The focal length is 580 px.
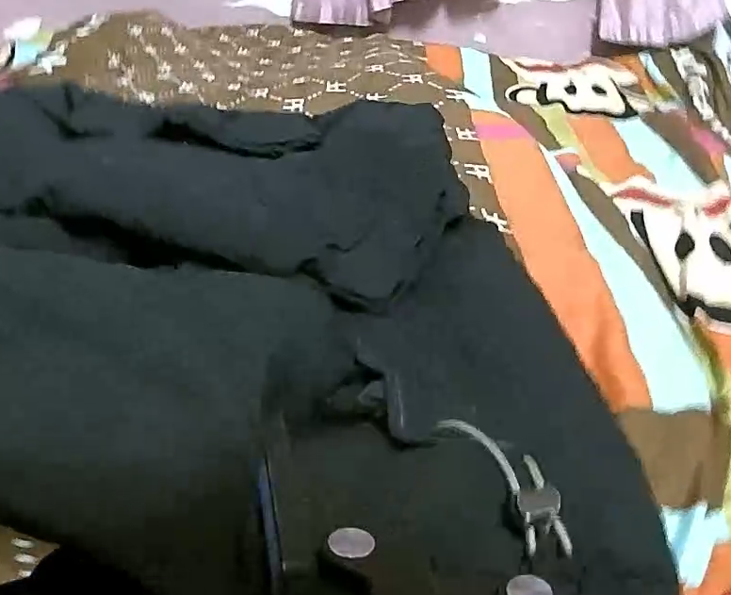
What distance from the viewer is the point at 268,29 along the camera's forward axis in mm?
1172

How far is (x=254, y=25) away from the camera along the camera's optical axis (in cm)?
118.5

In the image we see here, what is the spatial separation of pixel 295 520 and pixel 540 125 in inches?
35.89

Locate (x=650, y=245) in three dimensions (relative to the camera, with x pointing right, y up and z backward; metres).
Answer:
(0.326, 0.054, -0.594)

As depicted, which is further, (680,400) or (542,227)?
(542,227)

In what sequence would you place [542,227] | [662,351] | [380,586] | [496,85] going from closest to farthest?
1. [380,586]
2. [662,351]
3. [542,227]
4. [496,85]

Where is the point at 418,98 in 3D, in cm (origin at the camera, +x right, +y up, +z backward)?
(7.6, 25.0, -70.8)

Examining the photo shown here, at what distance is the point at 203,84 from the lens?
0.797m

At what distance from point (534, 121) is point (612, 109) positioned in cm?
24.4

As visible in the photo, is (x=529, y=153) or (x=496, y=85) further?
(x=496, y=85)

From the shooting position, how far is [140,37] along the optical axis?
97.6 cm

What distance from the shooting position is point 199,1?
1.267 m

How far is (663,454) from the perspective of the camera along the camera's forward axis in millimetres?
292

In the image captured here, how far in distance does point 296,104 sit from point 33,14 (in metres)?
1.094

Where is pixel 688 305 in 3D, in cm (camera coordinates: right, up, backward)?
(33.6, -0.9, -52.8)

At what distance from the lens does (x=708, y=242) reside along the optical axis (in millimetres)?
604

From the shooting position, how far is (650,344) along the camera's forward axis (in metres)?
0.376

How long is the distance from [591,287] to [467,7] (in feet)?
3.562

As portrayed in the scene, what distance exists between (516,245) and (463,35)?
104.1 centimetres

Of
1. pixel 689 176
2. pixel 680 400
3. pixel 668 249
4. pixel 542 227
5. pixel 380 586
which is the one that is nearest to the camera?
pixel 380 586

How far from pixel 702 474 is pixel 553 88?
3.261 ft

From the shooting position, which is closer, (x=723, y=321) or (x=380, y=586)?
(x=380, y=586)

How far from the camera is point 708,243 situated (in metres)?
0.604
